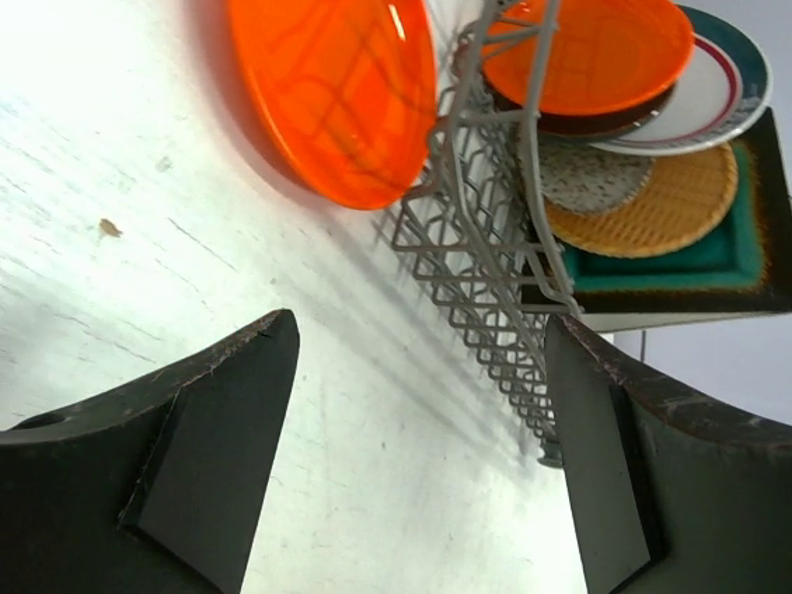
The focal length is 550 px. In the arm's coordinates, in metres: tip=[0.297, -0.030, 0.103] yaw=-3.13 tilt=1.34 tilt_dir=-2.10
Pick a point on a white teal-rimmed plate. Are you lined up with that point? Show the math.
White teal-rimmed plate: at (724, 88)
Going straight down, the gripper lands at: (183, 322)
Offset right in the image ≈ 0.365 m
Offset up in the image ≈ 0.193 m
Image right, in the arm's axes = (cos(yaw), sin(yaw)) = (cos(-3.13), sin(-3.13)) = (-1.000, -0.012)
Image up, in the arm's axes = (-sin(yaw), cos(yaw)) = (0.012, -1.000)
Move = offset right * image right + offset up * image up = 0.365 * (-1.000, -0.012) + 0.193 * (0.012, -1.000) = (-0.363, -0.197) m
Goal = tip + move = (0.297, -0.030) + (-0.363, -0.197) = (-0.066, -0.227) m
Length of the move = sqrt((-0.363)^2 + (-0.197)^2) = 0.413 m
Lined up (within 0.02 m)? 0.413 >= 0.02, so no
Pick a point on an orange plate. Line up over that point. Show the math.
Orange plate: at (328, 16)
Going straight down, the gripper lands at: (183, 322)
Offset right in the image ≈ 0.061 m
Offset up in the image ≈ 0.139 m
Image right, in the arm's axes = (cos(yaw), sin(yaw)) = (cos(-3.13), sin(-3.13)) = (-1.000, -0.012)
Image up, in the arm's axes = (-sin(yaw), cos(yaw)) = (0.012, -1.000)
Move = offset right * image right + offset up * image up = 0.061 * (-1.000, -0.012) + 0.139 * (0.012, -1.000) = (-0.059, -0.140) m
Goal = tip + move = (0.297, -0.030) + (-0.059, -0.140) = (0.238, -0.170) m
Length of the move = sqrt((-0.059)^2 + (-0.140)^2) = 0.152 m
Lined up before the move (within 0.02 m)? 0.152 >= 0.02, so no
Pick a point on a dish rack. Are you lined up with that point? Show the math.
Dish rack: at (478, 243)
Going straight down, the gripper lands at: (183, 322)
Offset right in the image ≈ 0.107 m
Offset up in the image ≈ 0.037 m
Image right, in the arm's axes = (cos(yaw), sin(yaw)) = (cos(-3.13), sin(-3.13)) = (-1.000, -0.012)
Image up, in the arm's axes = (-sin(yaw), cos(yaw)) = (0.012, -1.000)
Move = offset right * image right + offset up * image up = 0.107 * (-1.000, -0.012) + 0.037 * (0.012, -1.000) = (-0.107, -0.038) m
Goal = tip + move = (0.297, -0.030) + (-0.107, -0.038) = (0.190, -0.068) m
Length of the move = sqrt((-0.107)^2 + (-0.038)^2) = 0.114 m
Lined up (within 0.02 m)? 0.114 >= 0.02, so no
